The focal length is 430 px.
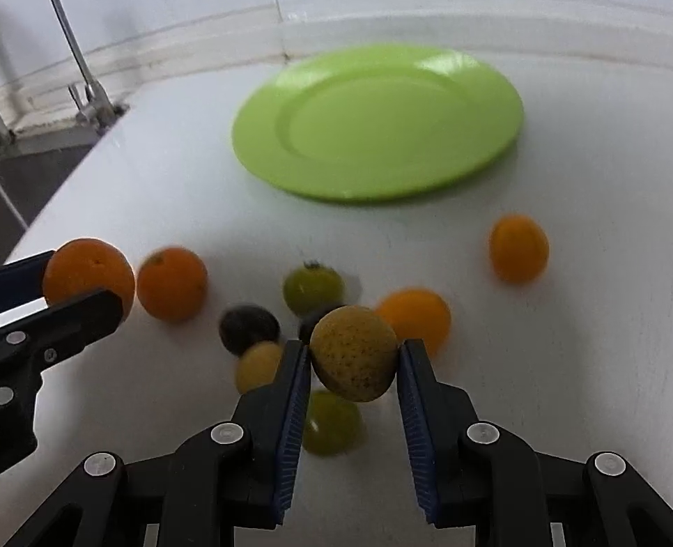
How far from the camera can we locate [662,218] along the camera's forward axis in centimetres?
21.2

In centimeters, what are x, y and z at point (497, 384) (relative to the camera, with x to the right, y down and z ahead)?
(7.0, 5.0, 17.5)

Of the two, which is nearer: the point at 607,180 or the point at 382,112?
the point at 607,180

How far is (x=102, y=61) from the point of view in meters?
0.473

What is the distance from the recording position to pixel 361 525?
148 millimetres

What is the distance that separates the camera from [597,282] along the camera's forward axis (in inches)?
7.70

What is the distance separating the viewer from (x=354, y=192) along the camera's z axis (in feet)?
0.801

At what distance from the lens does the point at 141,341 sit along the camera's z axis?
22.2 cm

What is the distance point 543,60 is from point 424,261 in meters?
0.292

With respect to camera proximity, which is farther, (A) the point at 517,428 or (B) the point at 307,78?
(B) the point at 307,78

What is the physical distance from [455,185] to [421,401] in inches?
7.75

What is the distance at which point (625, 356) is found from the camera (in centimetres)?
16.7

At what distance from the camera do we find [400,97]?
12.97 inches

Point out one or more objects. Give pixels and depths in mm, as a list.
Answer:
- small round yellow-brown speckled fruit (354,350): 114 mm

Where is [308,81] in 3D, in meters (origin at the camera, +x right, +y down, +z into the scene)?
(-0.026, -0.170, 0.354)

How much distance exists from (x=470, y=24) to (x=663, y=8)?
8.94 inches

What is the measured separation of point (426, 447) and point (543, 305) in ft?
0.479

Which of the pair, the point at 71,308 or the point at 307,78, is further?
the point at 307,78
